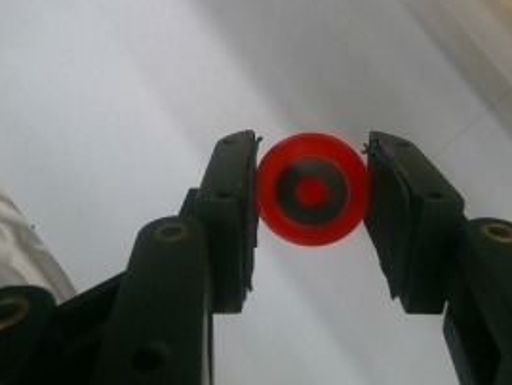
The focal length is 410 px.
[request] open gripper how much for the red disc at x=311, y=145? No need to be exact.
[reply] It measures about 2 centimeters.
